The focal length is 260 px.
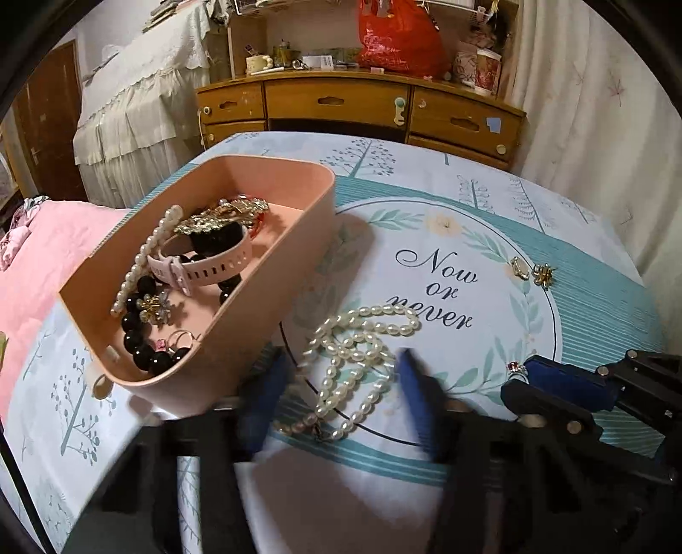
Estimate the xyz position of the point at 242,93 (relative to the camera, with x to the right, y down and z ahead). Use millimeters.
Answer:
(-347, -698, 697)

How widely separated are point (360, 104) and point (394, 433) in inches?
32.61

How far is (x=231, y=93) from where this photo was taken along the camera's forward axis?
0.70m

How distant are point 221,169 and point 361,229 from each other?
0.431ft

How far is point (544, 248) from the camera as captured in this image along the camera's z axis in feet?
0.61

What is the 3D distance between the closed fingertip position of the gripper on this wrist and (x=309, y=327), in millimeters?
23

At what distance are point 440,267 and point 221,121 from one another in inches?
41.05

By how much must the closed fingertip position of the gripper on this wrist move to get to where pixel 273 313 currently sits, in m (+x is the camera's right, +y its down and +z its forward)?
(-0.033, -0.022, -0.002)

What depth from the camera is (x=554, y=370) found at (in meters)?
0.10

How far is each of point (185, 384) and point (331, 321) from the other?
82 mm

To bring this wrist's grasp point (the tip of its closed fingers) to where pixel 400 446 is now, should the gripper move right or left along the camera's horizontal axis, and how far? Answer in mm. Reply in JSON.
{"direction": "right", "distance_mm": 28}

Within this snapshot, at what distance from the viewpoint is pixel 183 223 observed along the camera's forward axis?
15.1 cm

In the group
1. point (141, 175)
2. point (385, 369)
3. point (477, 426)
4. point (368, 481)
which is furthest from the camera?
point (141, 175)

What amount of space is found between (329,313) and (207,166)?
0.16 m

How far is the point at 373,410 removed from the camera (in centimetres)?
11.1

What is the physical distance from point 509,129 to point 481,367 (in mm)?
773

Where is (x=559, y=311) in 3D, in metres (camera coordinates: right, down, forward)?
(0.163, 0.017, 0.143)

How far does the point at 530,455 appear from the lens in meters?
0.05

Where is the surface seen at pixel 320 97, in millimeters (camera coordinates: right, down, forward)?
(-60, -602, 663)

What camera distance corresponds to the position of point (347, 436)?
0.10m

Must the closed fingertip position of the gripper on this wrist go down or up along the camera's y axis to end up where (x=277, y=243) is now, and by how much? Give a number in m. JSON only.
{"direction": "up", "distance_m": 0.055}

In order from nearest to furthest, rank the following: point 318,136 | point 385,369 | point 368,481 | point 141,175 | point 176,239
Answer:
point 368,481 < point 385,369 < point 176,239 < point 318,136 < point 141,175

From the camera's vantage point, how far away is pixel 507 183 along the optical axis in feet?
0.86

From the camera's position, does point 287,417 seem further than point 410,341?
No

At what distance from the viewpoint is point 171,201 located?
0.16 m

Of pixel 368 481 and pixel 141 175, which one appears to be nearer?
pixel 368 481

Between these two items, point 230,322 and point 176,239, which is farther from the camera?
point 176,239
